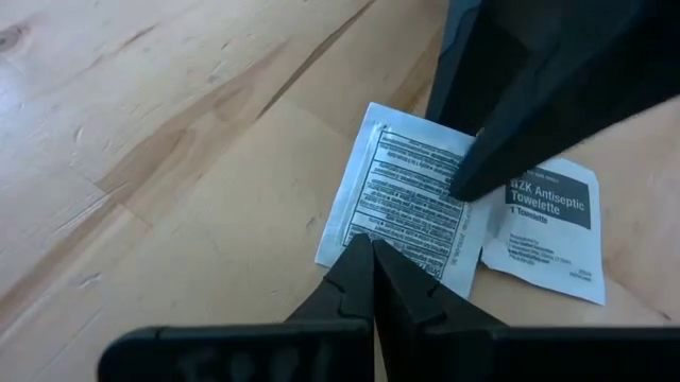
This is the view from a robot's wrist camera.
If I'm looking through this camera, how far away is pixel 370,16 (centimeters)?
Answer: 14.5cm
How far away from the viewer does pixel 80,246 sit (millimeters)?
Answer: 94mm
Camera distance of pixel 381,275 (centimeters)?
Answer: 8.4cm
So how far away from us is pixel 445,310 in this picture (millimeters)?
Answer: 64mm
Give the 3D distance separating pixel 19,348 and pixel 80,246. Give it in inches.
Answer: 1.0in
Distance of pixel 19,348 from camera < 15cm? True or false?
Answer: true
